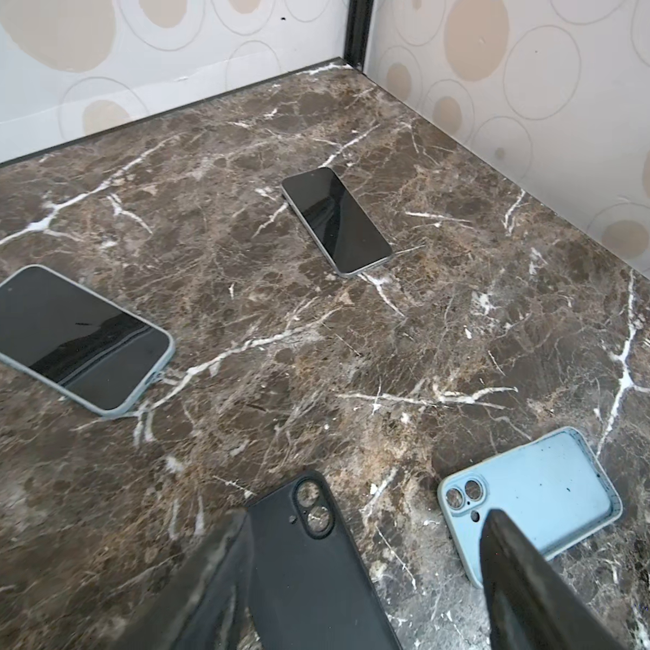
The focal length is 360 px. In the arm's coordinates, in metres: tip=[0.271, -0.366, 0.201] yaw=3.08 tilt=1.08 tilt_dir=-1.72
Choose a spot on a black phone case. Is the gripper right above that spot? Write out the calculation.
Black phone case: at (317, 608)
Spot straight below the gripper: (316, 572)
Gap right in the picture ≈ 0.002 m
Gap up in the picture ≈ -0.018 m
Picture right, in the arm's axes = (cos(yaw), sin(yaw)) = (cos(3.08), sin(3.08)) = (-0.998, 0.062)
Picture up, in the arm's axes = (-sin(yaw), cos(yaw)) = (-0.062, -0.998)
Move = gap right · picture right + gap up · picture up = 0.002 · (-0.998, 0.062) + (-0.018) · (-0.062, -0.998) = (-0.001, 0.018) m
Target = tip + move = (0.271, -0.366) + (-0.001, 0.018) = (0.270, -0.348) m
Distance to move = √((-0.001)² + 0.018²) = 0.018 m
Lined up (within 0.02 m)? 0.018 < 0.02, so yes
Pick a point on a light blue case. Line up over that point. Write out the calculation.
Light blue case: at (548, 483)
Spot straight below the gripper: (316, 572)
Gap right in the picture ≈ 0.190 m
Gap up in the picture ≈ 0.058 m
Picture right, in the arm's axes = (cos(yaw), sin(yaw)) = (cos(3.08), sin(3.08)) = (-0.998, 0.062)
Picture up, in the arm's axes = (-sin(yaw), cos(yaw)) = (-0.062, -0.998)
Move = gap right · picture right + gap up · picture up = 0.190 · (-0.998, 0.062) + 0.058 · (-0.062, -0.998) = (-0.193, -0.046) m
Target = tip + move = (0.271, -0.366) + (-0.193, -0.046) = (0.078, -0.412) m
Distance to move = √((-0.193)² + (-0.046)²) = 0.198 m
Lined up already (within 0.02 m)? 0.198 ≥ 0.02, so no
